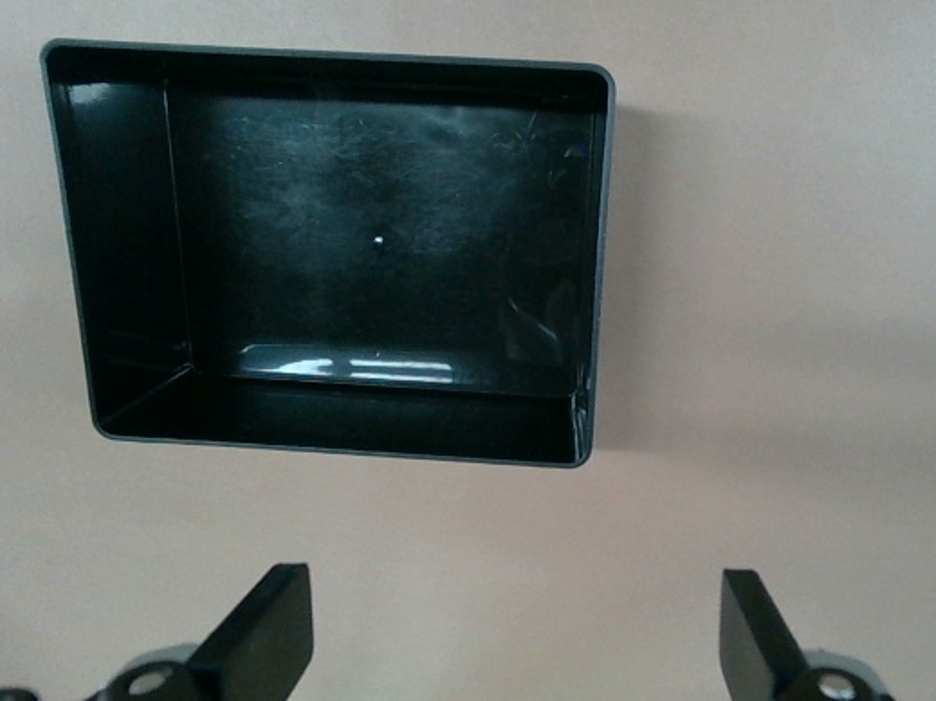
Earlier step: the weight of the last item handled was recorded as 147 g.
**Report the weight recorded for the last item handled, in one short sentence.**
The recorded weight was 147 g.

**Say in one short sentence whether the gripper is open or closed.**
The gripper is open.

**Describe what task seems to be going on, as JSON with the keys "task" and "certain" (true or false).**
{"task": "possibly picking up or placing something in a black container", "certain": false}

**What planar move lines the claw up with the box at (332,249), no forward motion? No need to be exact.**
Shift 16 centimetres to the left and 8 centimetres up.

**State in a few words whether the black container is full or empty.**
It looks empty.

